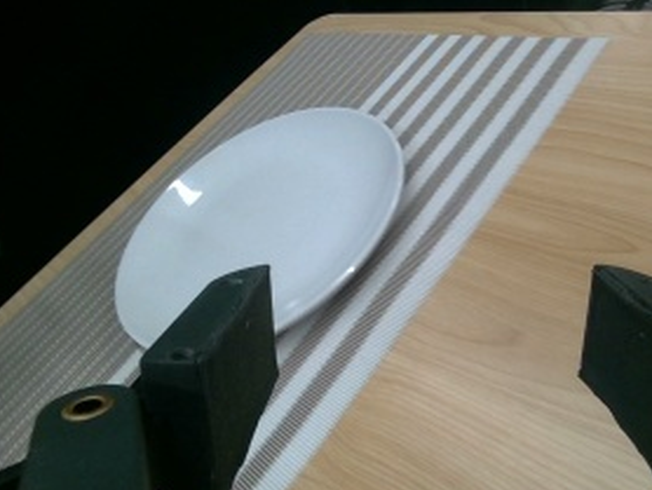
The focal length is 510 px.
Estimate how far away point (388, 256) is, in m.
0.278
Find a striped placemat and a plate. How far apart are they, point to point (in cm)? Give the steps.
Striped placemat: at (467, 94), depth ≈ 34.3 cm
Plate: at (284, 202), depth ≈ 34.4 cm
Offset in the image plane ≈ 14.3 cm
Depth offset = 34.4 − 34.3 = 0.1 cm
Straight-line distance = √(offset in the image plane² + depth offset²) = √(14.3² + 0.1²) = 14.3 cm
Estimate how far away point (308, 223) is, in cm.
32.1
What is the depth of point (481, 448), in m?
0.197
